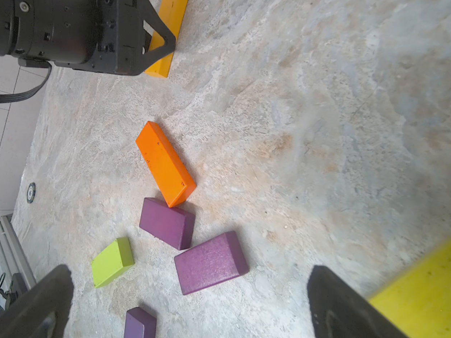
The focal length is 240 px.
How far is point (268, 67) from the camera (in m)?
0.20
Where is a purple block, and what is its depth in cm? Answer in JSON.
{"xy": [213, 263], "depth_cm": 18.9}
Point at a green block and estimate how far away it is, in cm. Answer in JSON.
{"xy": [112, 261], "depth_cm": 27.3}
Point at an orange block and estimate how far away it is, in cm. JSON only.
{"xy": [175, 183], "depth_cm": 22.8}
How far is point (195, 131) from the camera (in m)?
0.24
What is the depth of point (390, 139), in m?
0.14
